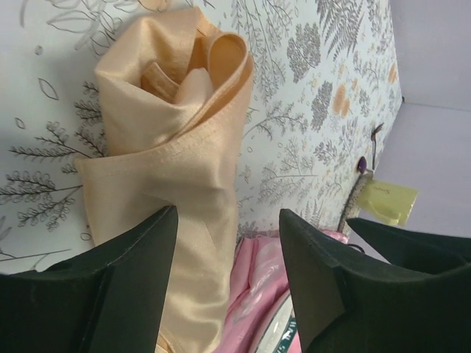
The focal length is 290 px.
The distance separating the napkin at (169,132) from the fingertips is 5.1 cm.
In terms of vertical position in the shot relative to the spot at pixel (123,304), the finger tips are further up.
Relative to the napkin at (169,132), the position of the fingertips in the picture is lower.
